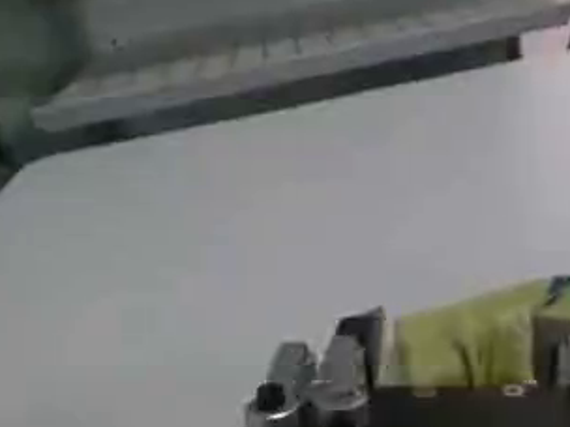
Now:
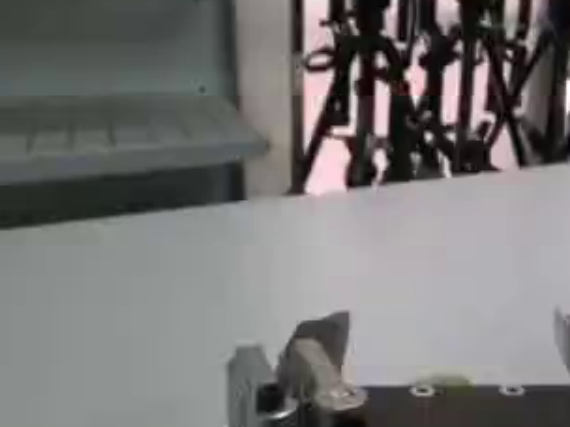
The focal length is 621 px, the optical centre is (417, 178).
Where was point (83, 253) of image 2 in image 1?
[528, 83]
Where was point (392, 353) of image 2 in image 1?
out of view
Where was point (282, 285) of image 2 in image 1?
out of view
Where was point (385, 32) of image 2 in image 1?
out of view
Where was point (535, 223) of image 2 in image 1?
out of view
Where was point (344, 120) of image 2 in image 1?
out of view
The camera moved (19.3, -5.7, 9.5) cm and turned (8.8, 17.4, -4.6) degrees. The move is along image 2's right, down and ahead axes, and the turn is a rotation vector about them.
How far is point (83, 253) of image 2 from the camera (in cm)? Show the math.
In image 1: (528, 83)
Lens distortion: small
With the camera's turn undone = (528, 83) rotated by (-8.8, -17.4, 4.6) degrees = (341, 182)
Parallax in x = 341 - 83 = 258 px
Pixels from centre = 341 - 417 = -76 px
Depth = (focal length × move right - pixels from centre × move ahead) / parallax = (621 × 19.3 - (-76) × 9.5) / 258 = (11985.3 - (-722)) / 258 = 12707.3 / 258 = 49.3 cm
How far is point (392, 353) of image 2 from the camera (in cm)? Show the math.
In image 1: out of view, so can't triangulate
Estimated depth ≈ 38.2 cm
